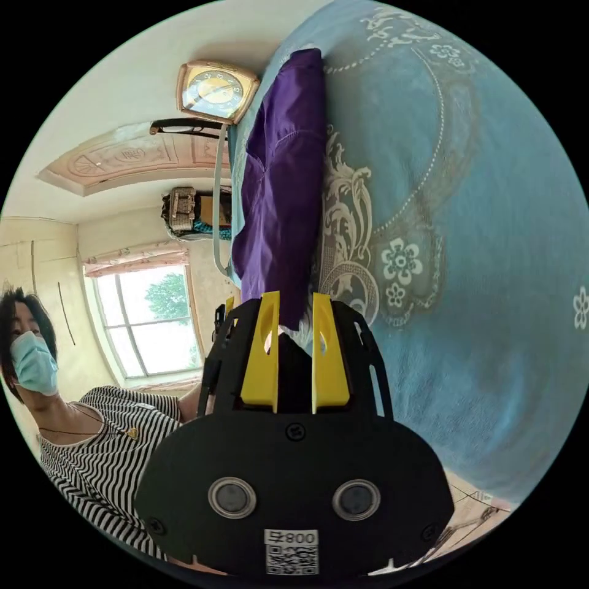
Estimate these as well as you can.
Which lies at the greater depth: the spot at pixel (157, 311) or the spot at pixel (263, 384)? Use a full sentence. Between the spot at pixel (157, 311) and the spot at pixel (263, 384), the more distant from the lens is the spot at pixel (157, 311).
Depth estimate for the spot at pixel (215, 299), please. Use a full sentence. In camera coordinates, the spot at pixel (215, 299) has a depth of 288.0cm.
nearer the camera? the spot at pixel (332, 208) or the spot at pixel (407, 231)
Use a full sentence. The nearer to the camera, of the spot at pixel (332, 208) and the spot at pixel (407, 231), is the spot at pixel (407, 231).
Estimate the camera's range to the spot at pixel (184, 170). Use a full sentence. Relative to the camera, the spot at pixel (184, 170) sits at a depth of 131.8cm.
So how far away from us is the spot at pixel (419, 240) in this picture? Use a full sentence. From where the picture was taken, the spot at pixel (419, 240) is about 11.6cm away.
Measure the spot at pixel (332, 208) to the spot at pixel (215, 299), straight line. Use a full sentence. In the real scene, the spot at pixel (332, 208) and the spot at pixel (215, 299) are separated by 308.2cm, point to point.
